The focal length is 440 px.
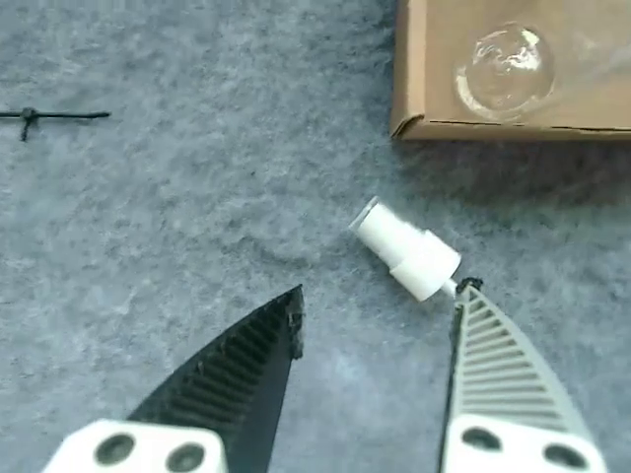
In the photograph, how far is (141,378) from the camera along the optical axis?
0.629 ft

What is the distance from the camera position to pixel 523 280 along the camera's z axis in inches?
7.18

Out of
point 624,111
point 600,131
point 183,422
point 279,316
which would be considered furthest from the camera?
point 624,111

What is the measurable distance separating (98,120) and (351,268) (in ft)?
0.402

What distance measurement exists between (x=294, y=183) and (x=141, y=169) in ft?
0.212

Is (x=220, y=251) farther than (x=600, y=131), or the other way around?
(x=220, y=251)

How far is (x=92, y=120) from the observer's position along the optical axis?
187 mm

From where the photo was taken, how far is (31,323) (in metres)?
0.193

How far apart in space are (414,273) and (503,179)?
0.055 meters

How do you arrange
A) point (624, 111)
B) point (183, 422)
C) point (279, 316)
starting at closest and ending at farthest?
point (183, 422)
point (279, 316)
point (624, 111)

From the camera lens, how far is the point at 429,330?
0.185 m

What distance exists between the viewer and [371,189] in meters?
0.183

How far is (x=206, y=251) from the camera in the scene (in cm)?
18.7

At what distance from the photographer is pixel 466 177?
0.181m

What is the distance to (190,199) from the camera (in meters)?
0.186

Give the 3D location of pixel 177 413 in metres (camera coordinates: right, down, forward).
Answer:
(-0.026, 0.034, 0.085)

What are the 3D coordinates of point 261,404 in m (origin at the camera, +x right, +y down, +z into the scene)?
(-0.012, 0.038, 0.100)

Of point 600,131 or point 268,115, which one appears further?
point 268,115

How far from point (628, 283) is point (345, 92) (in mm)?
138

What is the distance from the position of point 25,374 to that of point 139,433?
0.155 meters

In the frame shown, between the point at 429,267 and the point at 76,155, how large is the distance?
0.498 feet

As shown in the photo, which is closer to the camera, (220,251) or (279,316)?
(279,316)

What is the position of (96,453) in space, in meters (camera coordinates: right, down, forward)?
(-0.036, 0.035, 0.073)
